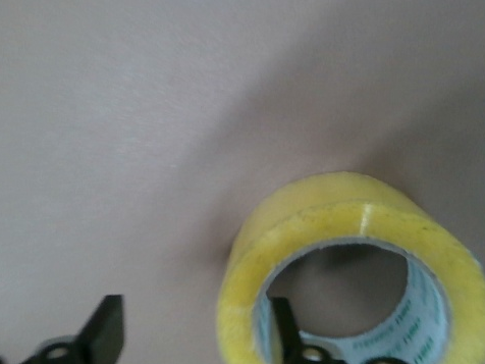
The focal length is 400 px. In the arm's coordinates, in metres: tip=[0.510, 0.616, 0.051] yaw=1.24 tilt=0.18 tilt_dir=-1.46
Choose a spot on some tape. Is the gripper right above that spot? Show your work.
Tape: at (438, 329)
Going straight down, the gripper lands at: (222, 257)
Offset right in the picture: about 0.102 m
Offset up in the picture: about -0.011 m
Picture right, in the arm's axes = (cos(yaw), sin(yaw)) = (cos(1.24), sin(1.24)) = (0.325, 0.946)
Picture up, in the arm's axes = (-sin(yaw), cos(yaw)) = (-0.946, 0.325)
Move = offset right * picture right + offset up * picture up = 0.102 * (0.325, 0.946) + (-0.011) * (-0.946, 0.325) = (0.044, 0.093) m
New position = tip + move = (0.510, 0.616) + (0.044, 0.093) = (0.554, 0.709) m
Length of the move = sqrt(0.044^2 + 0.093^2) = 0.103 m
Lined up (within 0.02 m)? 0.103 >= 0.02, so no
